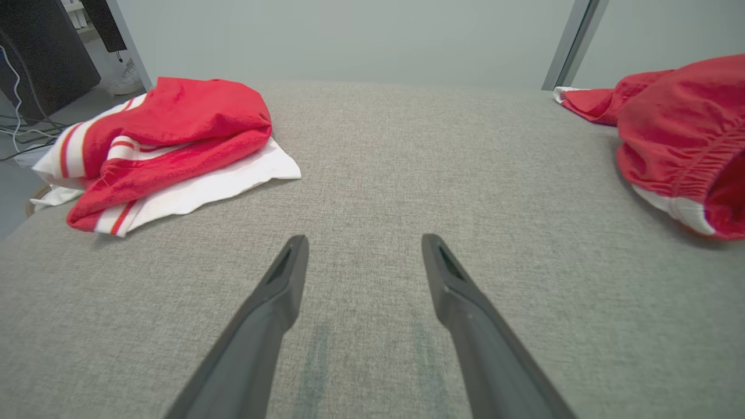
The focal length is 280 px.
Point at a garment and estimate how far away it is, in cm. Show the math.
Pixel: (187, 130)
Edges: (83, 188), (259, 94)
Size in pixels = sqrt((259 - 83)^2 + (188 - 94)^2) = 200 px
True size ≈ 14.8 cm
Depth = focal length * true size / size in pixels = 280 * 14.8 / 200 = 20.7 cm
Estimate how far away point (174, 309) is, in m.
0.145
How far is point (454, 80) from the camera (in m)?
0.643
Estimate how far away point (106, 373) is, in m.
0.126
